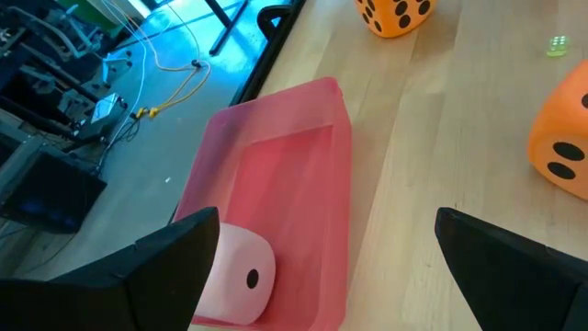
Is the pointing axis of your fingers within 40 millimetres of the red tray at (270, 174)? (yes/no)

No

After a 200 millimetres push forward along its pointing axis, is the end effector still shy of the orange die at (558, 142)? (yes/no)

No

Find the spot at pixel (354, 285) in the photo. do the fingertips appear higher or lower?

In the photo, the fingertips appear higher than the spot at pixel (354, 285).

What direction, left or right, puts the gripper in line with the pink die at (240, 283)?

left

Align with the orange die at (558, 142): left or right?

Right, I think.

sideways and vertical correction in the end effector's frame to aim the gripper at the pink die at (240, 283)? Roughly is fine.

Go 6 centimetres left and 13 centimetres down.

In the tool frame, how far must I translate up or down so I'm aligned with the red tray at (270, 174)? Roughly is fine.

You'd move 9 centimetres down.

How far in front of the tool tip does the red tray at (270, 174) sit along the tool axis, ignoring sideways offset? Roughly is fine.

Around 27 centimetres forward.

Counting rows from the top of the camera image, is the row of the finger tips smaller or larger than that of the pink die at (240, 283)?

The row number is smaller for the finger tips.

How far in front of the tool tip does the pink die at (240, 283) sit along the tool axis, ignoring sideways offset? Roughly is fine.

11 centimetres ahead.

